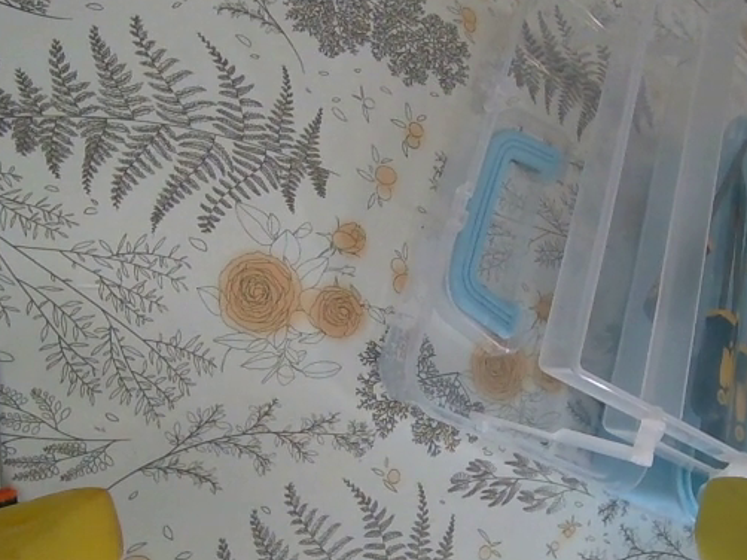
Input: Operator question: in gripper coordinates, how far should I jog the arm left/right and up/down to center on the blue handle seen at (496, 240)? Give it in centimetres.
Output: 5.8 cm to the right, then 5.0 cm down.
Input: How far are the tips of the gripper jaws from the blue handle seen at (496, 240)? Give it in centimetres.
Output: About 27.7 cm.
